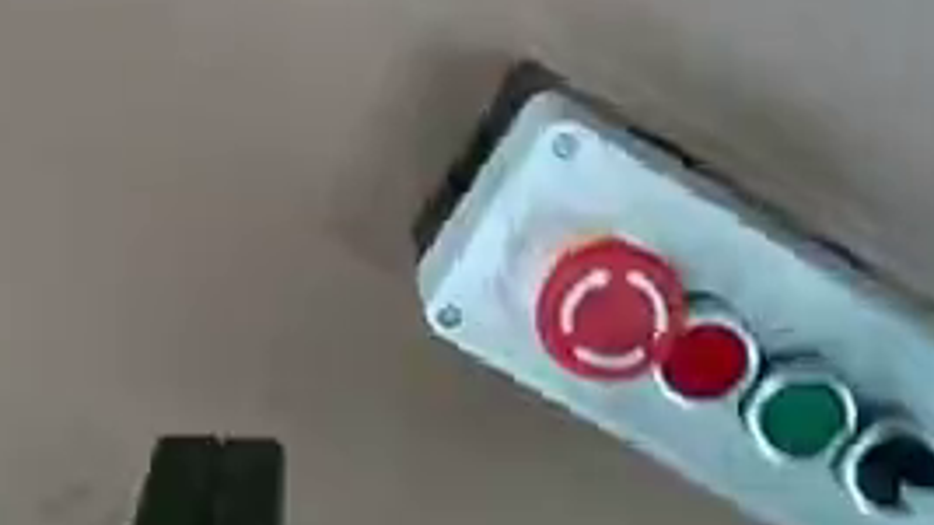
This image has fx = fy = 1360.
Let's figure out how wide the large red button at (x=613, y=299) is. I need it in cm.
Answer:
Roughly 3.4 cm.
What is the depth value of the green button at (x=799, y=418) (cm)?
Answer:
Roughly 36.0 cm.
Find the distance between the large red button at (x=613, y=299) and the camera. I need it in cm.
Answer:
Roughly 34.9 cm.
